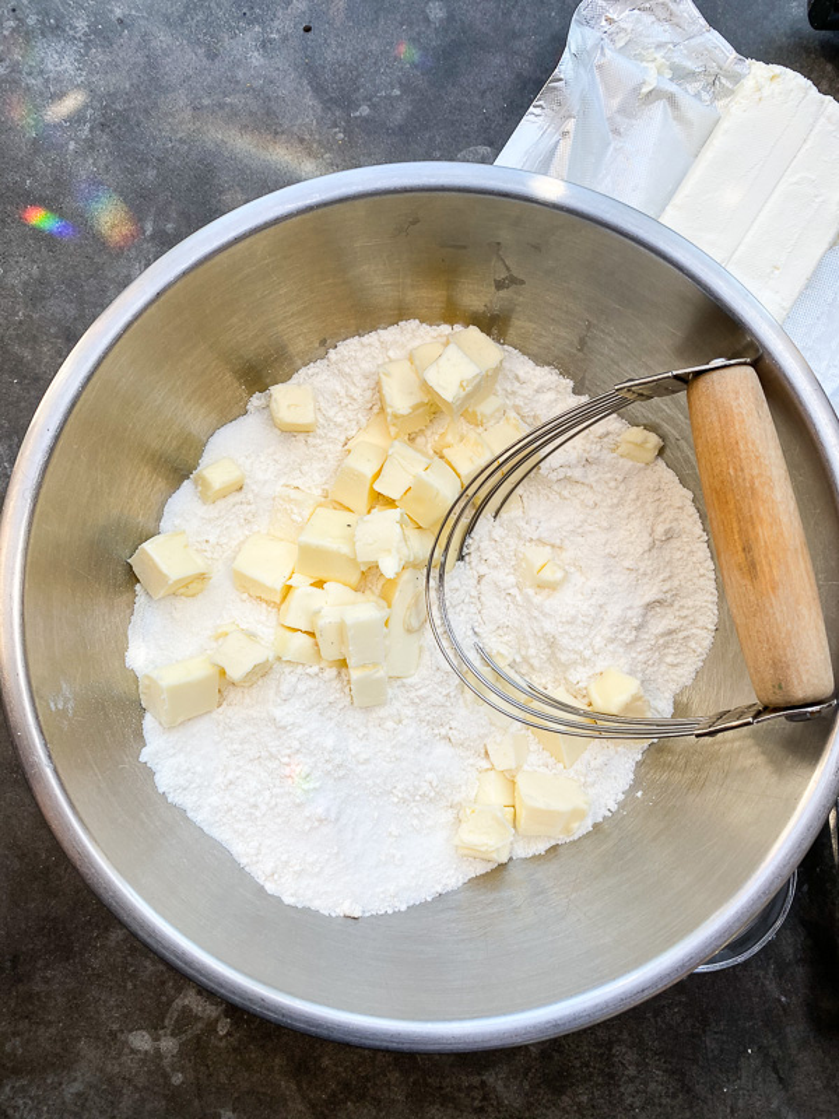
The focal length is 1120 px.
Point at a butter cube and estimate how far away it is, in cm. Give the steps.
Location: (404, 623)
Edge pixels: (403, 677), (407, 568)
Span in pixels = √((407 - 403)² + (677 - 568)²) = 109 px
True span ≈ 3.6 cm
Distance = focal length · true span / span in pixels = 1120 · 3.6 / 109 = 37.0 cm
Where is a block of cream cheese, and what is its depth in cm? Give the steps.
Location: (744, 158)
Edge pixels: (694, 244), (794, 73)
Span in pixels = √((794 - 694)² + (244 - 73)²) = 198 px
True span ≈ 6.9 cm
Distance = focal length · true span / span in pixels = 1120 · 6.9 / 198 = 39.0 cm
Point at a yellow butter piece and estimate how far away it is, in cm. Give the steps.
Location: (181, 690)
Edge pixels: (143, 705), (220, 676)
Span in pixels = √((220 - 143)² + (705 - 676)²) = 82 px
True span ≈ 2.6 cm
Distance = focal length · true span / span in pixels = 1120 · 2.6 / 82 = 35.5 cm
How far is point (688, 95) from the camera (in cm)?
40.8
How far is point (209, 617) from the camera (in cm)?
37.6
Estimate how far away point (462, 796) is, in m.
0.371
